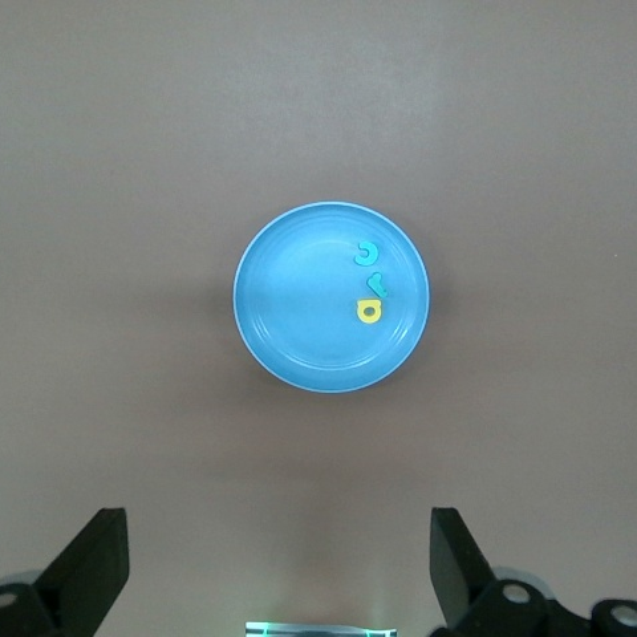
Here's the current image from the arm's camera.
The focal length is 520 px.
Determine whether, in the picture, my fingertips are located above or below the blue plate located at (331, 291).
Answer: below
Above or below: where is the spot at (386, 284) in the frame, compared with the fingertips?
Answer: above
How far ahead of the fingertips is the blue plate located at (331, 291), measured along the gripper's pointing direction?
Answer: 37.9 cm
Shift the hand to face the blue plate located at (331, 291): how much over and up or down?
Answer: right: 2.8 cm / up: 6.4 cm
